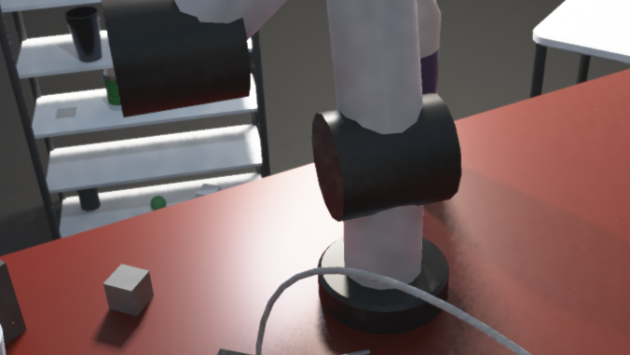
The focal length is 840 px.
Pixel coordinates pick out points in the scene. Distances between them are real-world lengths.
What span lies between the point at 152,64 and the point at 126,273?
9.91 inches

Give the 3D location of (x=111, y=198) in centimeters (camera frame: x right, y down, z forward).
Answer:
(-56.9, 6.0, 233.6)

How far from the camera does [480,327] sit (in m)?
0.45

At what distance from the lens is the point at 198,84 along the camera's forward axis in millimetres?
654

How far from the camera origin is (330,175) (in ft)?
2.34

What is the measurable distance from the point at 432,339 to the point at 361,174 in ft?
0.60

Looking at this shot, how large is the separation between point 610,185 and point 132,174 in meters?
1.43

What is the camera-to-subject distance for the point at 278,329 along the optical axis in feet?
2.55

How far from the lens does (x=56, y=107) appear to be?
212.1 centimetres

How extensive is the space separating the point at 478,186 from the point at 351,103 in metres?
0.32

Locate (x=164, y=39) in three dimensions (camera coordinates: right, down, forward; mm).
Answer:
(-114, -104, 635)

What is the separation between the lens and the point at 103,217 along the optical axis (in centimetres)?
226.1

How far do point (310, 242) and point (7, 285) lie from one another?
30.5 cm

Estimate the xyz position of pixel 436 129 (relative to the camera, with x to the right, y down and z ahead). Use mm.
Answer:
(100, -40, 693)

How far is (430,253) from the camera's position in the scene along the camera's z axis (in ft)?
2.64

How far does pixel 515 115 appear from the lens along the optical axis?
3.602 ft

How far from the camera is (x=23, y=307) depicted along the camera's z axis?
816 mm
